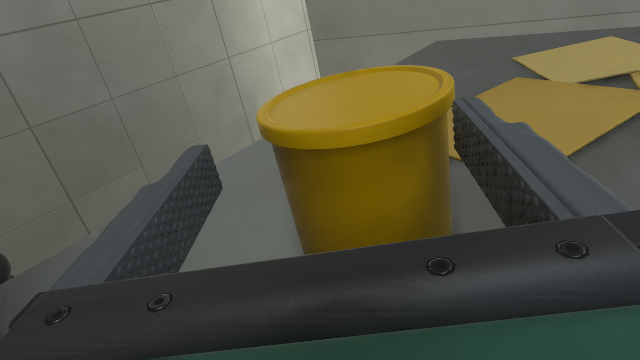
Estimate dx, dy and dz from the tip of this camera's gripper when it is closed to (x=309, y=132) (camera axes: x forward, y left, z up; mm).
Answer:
(-10, 9, 5)

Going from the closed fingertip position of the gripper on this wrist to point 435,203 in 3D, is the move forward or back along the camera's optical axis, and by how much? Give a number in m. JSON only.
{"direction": "forward", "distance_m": 0.020}

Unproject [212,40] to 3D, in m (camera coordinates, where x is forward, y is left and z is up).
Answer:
(1.888, 0.503, 0.653)

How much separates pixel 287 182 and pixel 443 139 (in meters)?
0.08

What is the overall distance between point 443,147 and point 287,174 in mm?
80

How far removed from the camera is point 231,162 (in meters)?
0.41

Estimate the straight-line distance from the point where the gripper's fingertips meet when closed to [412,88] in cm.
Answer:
5.6

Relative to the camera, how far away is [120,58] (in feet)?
5.22

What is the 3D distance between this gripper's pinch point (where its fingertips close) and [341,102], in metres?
0.04

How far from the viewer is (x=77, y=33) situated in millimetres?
1467

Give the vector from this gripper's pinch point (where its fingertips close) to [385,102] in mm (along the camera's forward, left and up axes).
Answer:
(9, -27, 22)

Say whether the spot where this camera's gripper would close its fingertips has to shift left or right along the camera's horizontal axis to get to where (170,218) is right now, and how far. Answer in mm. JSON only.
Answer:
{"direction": "left", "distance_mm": 57}

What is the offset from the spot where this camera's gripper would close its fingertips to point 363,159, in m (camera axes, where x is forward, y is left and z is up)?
(-0.005, -0.015, -0.006)

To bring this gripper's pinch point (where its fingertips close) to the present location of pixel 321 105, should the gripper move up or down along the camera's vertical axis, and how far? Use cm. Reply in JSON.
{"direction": "up", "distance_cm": 2.4}

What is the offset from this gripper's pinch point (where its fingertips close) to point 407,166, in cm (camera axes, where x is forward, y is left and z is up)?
(0.1, -3.6, -0.9)

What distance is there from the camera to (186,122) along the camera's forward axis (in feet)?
6.08

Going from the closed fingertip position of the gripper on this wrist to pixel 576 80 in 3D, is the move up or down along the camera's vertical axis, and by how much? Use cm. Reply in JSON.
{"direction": "up", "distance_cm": 8.4}

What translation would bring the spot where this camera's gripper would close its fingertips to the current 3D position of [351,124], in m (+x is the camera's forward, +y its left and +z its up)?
(-0.014, -0.009, 0.008)

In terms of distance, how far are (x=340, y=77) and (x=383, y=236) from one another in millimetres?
110

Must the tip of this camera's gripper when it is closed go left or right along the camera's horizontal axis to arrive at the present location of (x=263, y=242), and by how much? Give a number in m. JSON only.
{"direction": "left", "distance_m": 0.042}
